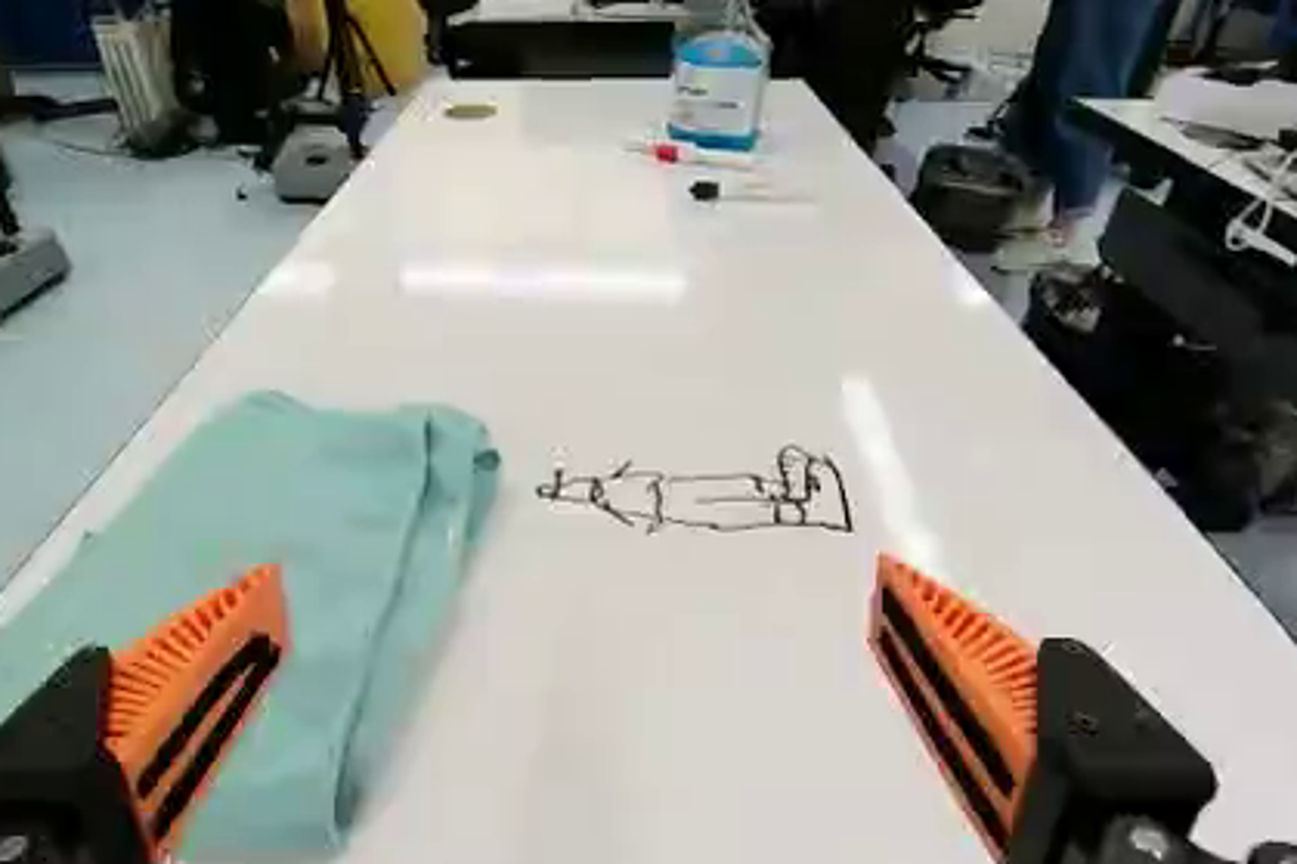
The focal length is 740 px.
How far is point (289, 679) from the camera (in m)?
0.271
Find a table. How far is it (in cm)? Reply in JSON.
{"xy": [602, 332], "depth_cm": 52.1}
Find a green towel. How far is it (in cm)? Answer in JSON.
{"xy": [295, 543], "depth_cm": 32.6}
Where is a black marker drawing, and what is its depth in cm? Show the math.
Location: (704, 493)
Endpoints: (543, 485), (846, 489)
Apparent span = √((846 - 543)² + (489 - 485)²) = 303 px
True span ≈ 15.8 cm
Distance from the camera = focal length × true span / apparent span = 740 × 15.8 / 303 = 38.6 cm
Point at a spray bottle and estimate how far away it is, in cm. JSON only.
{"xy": [725, 69], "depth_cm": 79.5}
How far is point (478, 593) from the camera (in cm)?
32.5
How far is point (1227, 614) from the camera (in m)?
0.317
